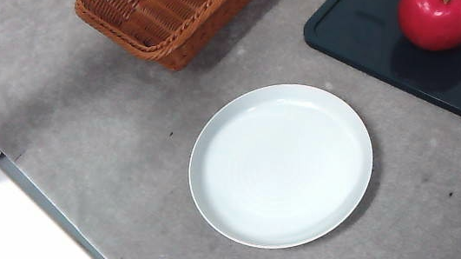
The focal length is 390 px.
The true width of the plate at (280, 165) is 0.185 m.
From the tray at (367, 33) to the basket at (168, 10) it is 0.272 m.
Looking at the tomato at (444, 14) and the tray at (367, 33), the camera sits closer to the tomato.
